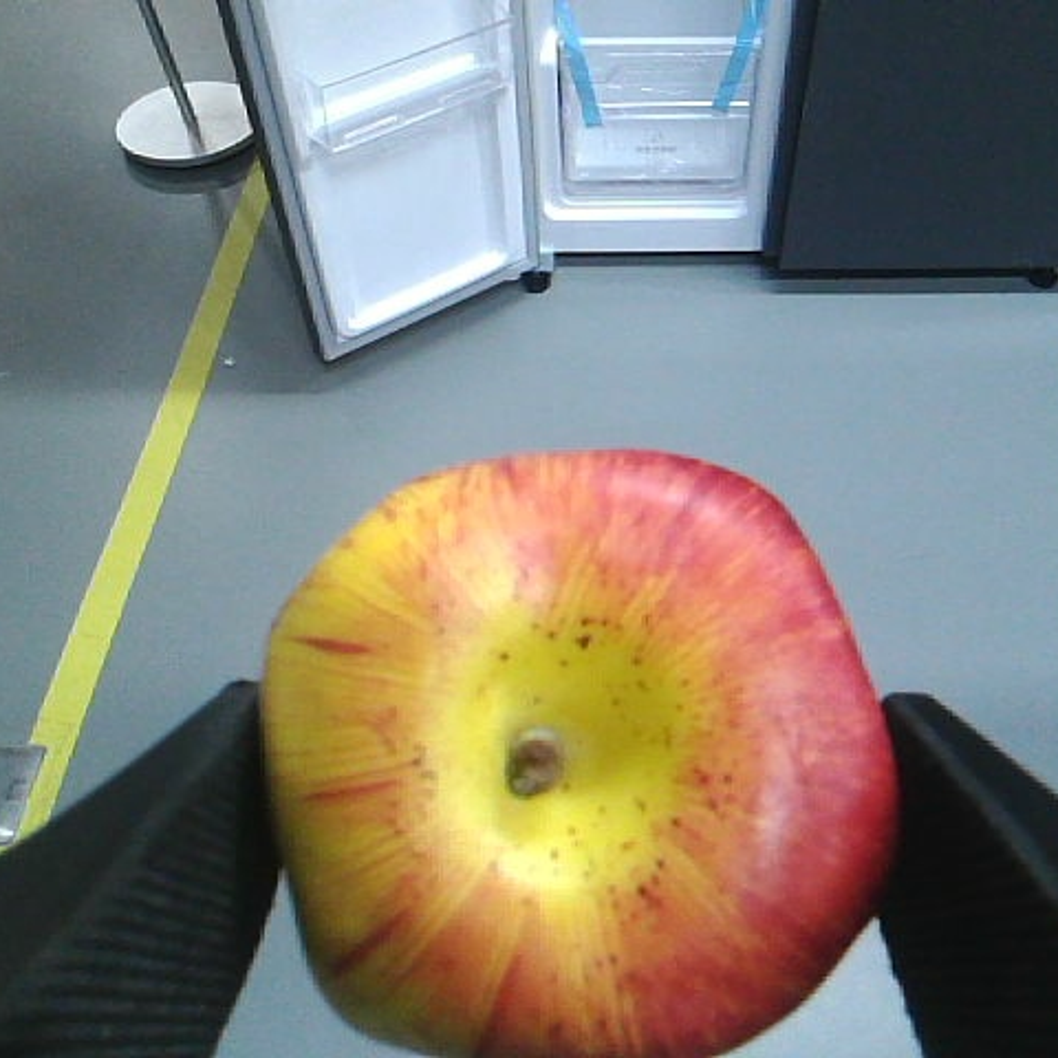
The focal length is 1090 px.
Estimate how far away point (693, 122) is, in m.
1.671
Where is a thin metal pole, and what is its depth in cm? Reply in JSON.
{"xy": [164, 54], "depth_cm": 198.0}
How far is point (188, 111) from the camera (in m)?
2.068
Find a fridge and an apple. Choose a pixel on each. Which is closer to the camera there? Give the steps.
Fridge: at (452, 144), depth ≈ 149.0 cm
Apple: at (580, 750), depth ≈ 10.4 cm
Depths: 10.4 < 149.0
Closer: apple
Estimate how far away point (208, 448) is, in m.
1.559
